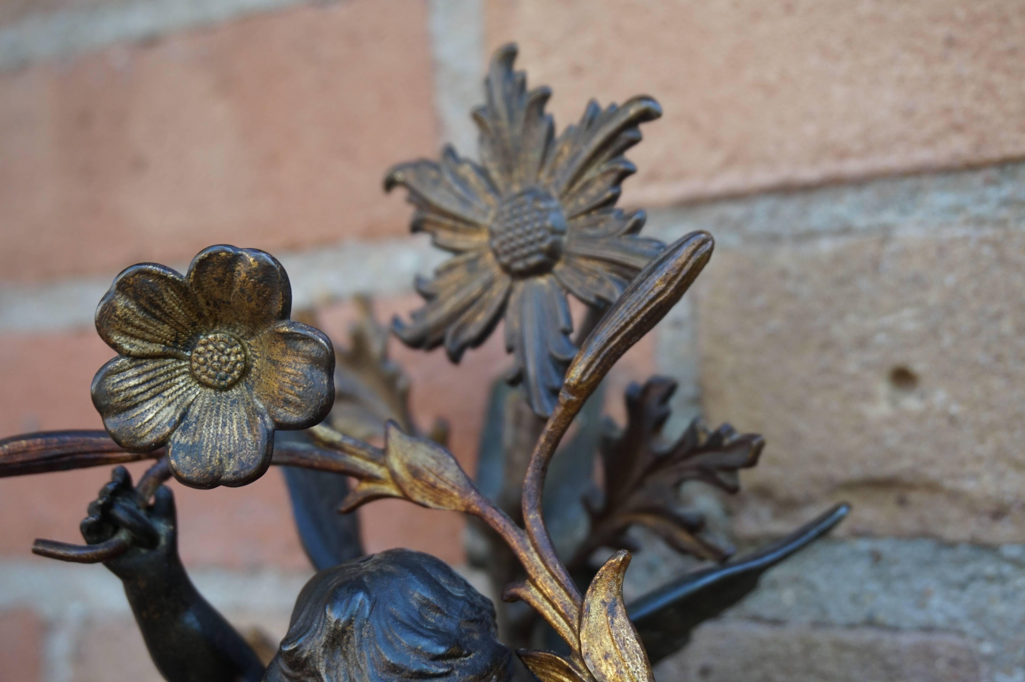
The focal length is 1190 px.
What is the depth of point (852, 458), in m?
0.307
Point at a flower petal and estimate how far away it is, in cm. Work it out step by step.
Position in the image: (512, 125)
Opposite edges: (506, 45), (518, 191)
Apparent size = √((518 - 506)² + (191 - 45)²) = 146 px
True size ≈ 3.3 cm
Depth = focal length · true size / apparent size = 1190 · 3.3 / 146 = 26.9 cm
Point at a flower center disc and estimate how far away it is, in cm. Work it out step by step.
Position in the image: (528, 233)
Opposite edges: (519, 276), (537, 189)
Apparent size = √((537 - 519)² + (276 - 189)²) = 89 px
True size ≈ 1.9 cm
Depth = focal length · true size / apparent size = 1190 · 1.9 / 89 = 25.4 cm
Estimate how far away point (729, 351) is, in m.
0.323
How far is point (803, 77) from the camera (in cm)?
31.5
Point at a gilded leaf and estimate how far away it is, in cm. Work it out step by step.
Position in the image: (639, 310)
Opposite edges: (565, 392), (706, 232)
Apparent size = √((706 - 565)² + (392 - 232)²) = 213 px
True size ≈ 3.9 cm
Depth = focal length · true size / apparent size = 1190 · 3.9 / 213 = 21.8 cm
